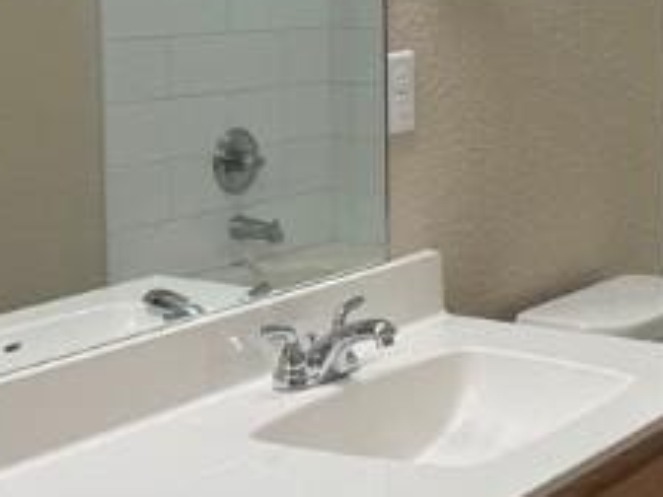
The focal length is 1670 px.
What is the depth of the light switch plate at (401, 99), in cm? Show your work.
Edges: (401, 48), (401, 137)
Actual size ≈ 13.0 cm
Size in pixels = 137 − 48 = 89 px
Distance = focal length × actual size ÷ size in pixels = 1670 × 13.0 ÷ 89 = 243.9 cm
